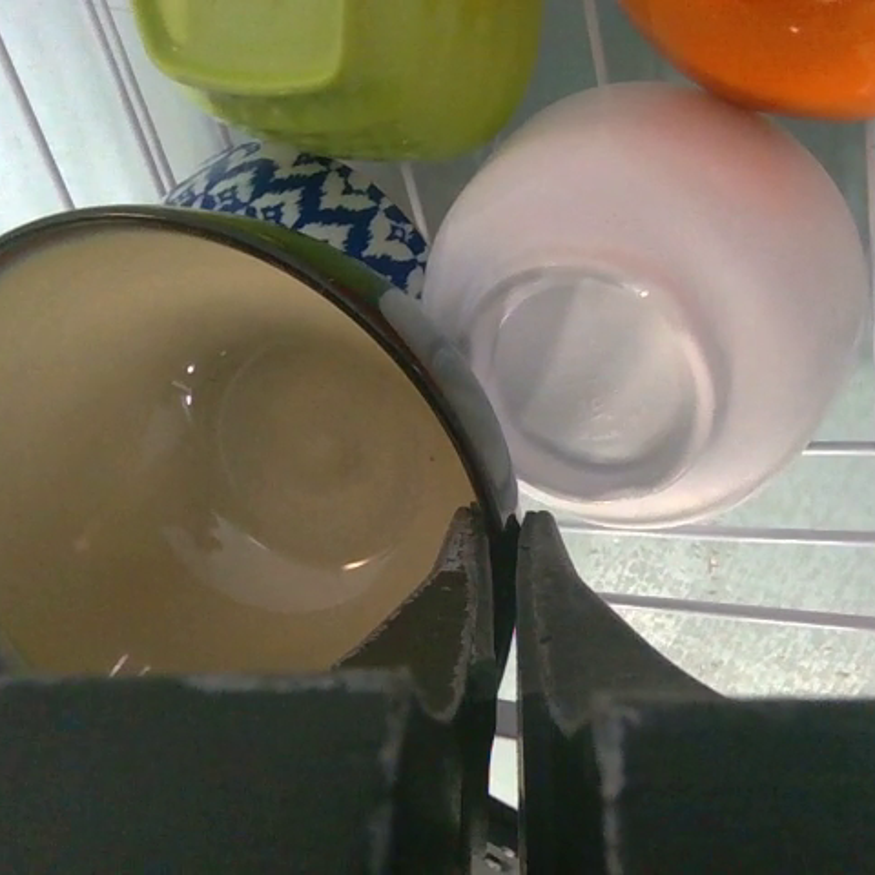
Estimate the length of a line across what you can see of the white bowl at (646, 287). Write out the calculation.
Actual size ~ 9.5 cm
Edge pixels: (554, 106), (759, 485)
Apparent size = sqrt((759 - 554)**2 + (485 - 106)**2) = 431 px
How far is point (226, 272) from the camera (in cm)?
15.3
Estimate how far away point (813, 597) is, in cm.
25.8
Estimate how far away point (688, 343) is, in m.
0.15
